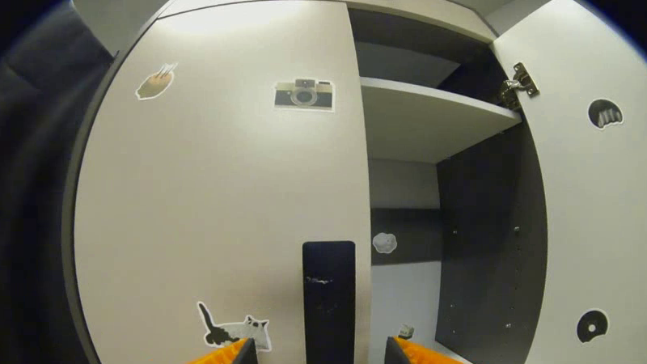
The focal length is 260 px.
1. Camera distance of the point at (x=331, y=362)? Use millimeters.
I'd estimate 122 millimeters.
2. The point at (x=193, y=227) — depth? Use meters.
I'd estimate 0.157 meters.
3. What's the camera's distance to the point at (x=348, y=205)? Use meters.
I'd say 0.175 meters.
